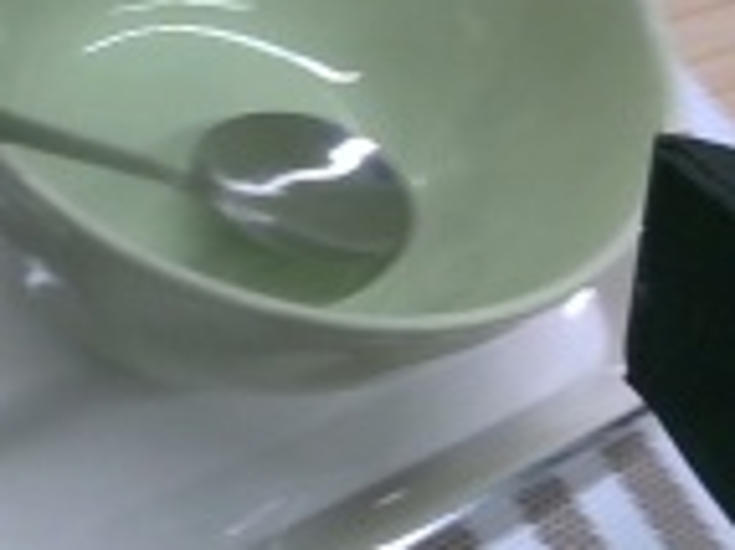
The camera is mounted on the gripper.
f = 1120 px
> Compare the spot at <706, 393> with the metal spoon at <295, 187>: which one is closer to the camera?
spot at <706, 393>
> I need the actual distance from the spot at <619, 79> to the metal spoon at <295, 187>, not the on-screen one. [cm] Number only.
6.0
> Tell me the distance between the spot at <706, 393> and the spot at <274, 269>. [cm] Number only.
11.6
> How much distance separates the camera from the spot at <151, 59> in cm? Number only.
21.4
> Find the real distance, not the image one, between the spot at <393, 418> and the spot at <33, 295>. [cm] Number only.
6.8
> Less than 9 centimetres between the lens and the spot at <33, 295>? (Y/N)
N
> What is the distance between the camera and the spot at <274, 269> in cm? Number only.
20.6
